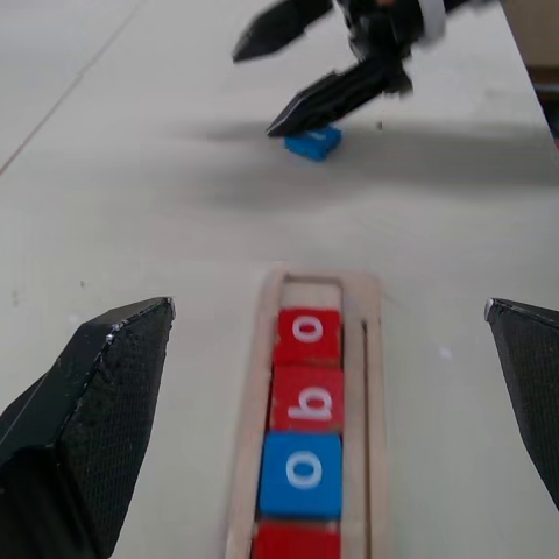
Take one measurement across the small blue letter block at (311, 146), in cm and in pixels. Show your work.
Real size ≈ 3.5 cm
Endpoints: (293, 152), (341, 139)
Size in pixels = √((341 − 293)² + (152 − 139)²) = 50 px
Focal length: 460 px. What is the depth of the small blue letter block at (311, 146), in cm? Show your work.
Depth = focal length × real size / size in pixels = 460 × 3.5 / 50 = 32.2 cm
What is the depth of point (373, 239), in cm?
26.8
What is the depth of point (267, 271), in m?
0.252
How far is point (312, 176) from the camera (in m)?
0.300
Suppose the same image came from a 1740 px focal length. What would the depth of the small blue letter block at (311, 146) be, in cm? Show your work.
Depth = focal length × real size / size in pixels = 1740 × 3.5 / 50 = 121.8 cm
